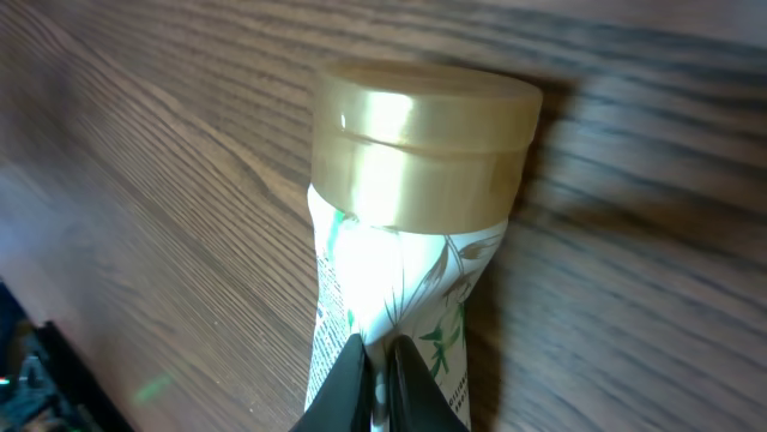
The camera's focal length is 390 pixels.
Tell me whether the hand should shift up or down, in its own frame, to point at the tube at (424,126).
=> up
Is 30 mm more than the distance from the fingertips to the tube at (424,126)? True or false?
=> false
